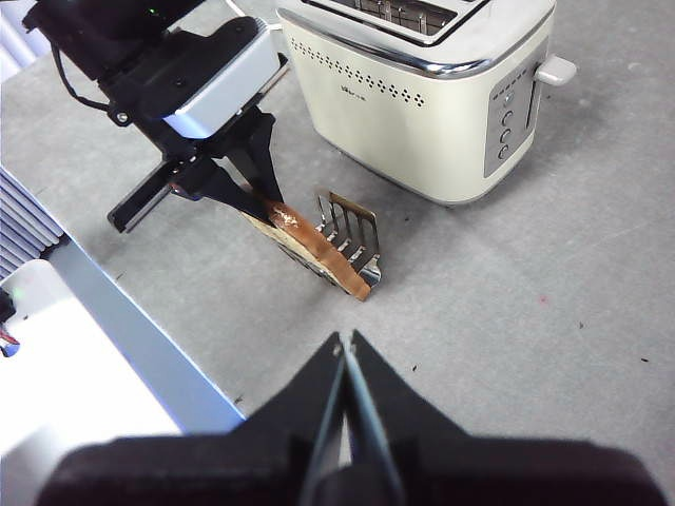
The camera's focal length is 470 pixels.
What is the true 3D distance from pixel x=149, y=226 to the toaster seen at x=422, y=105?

14.2in

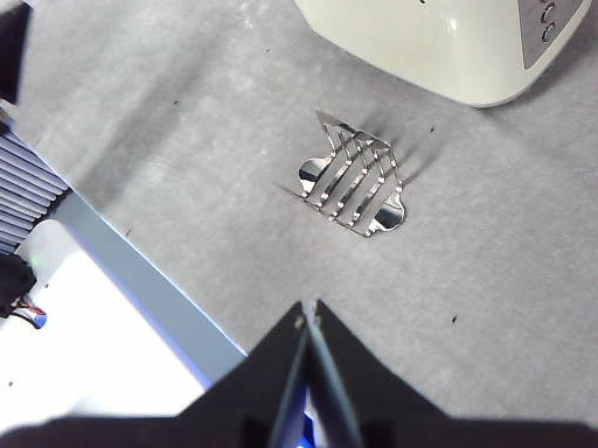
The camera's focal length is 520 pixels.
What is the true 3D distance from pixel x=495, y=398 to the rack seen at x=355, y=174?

8.4in

